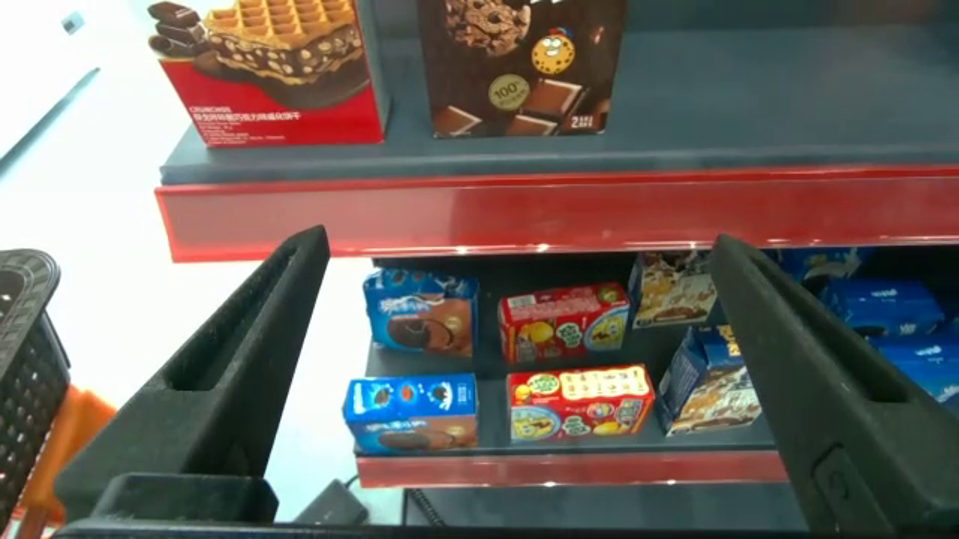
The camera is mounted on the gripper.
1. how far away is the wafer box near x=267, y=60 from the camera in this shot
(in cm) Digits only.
22.3
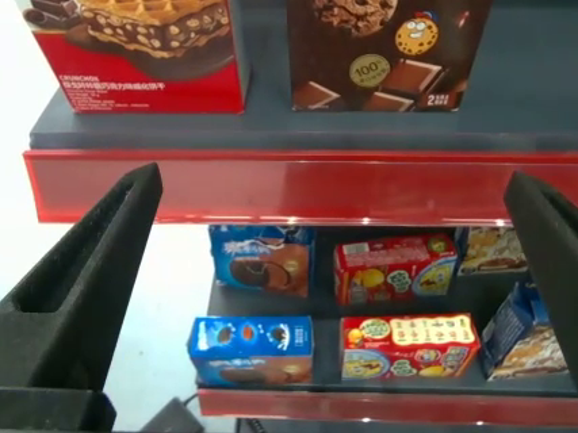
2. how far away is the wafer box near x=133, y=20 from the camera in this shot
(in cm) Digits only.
20.3
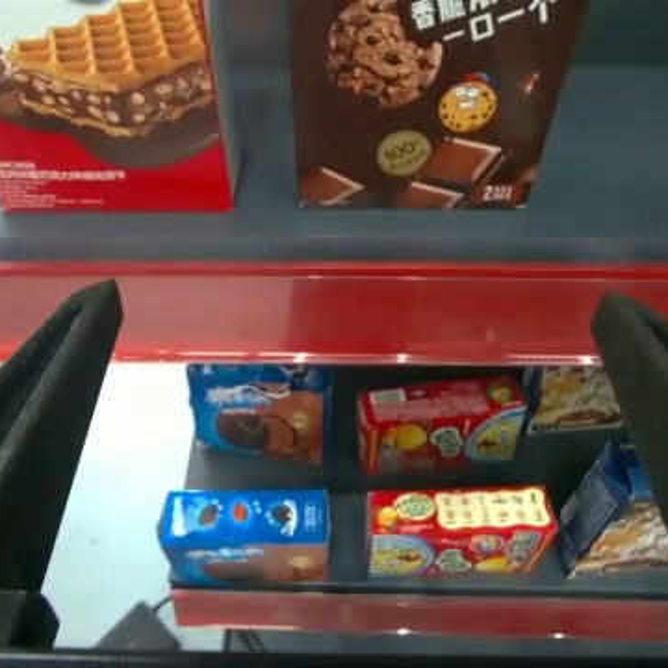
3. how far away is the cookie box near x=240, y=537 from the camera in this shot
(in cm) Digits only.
47.7
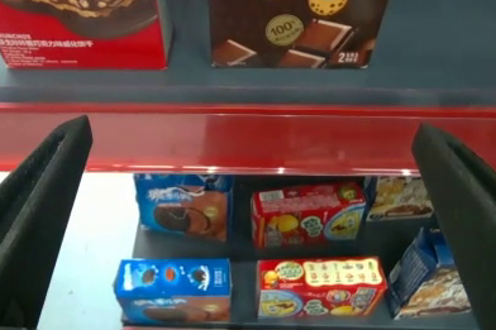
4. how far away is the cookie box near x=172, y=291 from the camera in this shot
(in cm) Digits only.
47.4
